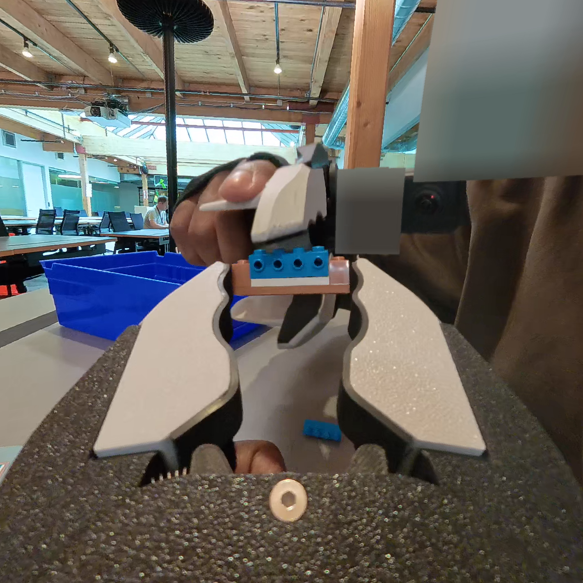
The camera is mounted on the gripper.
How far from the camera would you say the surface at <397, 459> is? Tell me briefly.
Estimated at 66 millimetres.
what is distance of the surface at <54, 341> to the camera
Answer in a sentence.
The surface at <54, 341> sits about 440 millimetres away.
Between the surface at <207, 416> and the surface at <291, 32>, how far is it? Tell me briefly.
roughly 5374 millimetres
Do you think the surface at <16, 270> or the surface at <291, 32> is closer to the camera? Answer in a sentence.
The surface at <16, 270> is closest.
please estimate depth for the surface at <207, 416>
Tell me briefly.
Close to 67 millimetres.
